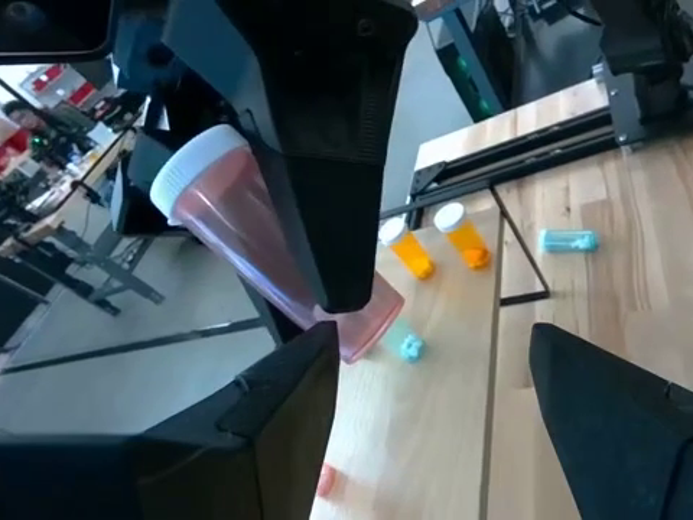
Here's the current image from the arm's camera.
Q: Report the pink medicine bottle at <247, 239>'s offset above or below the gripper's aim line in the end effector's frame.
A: 2.2 centimeters up
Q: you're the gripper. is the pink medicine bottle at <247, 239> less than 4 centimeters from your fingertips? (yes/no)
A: No
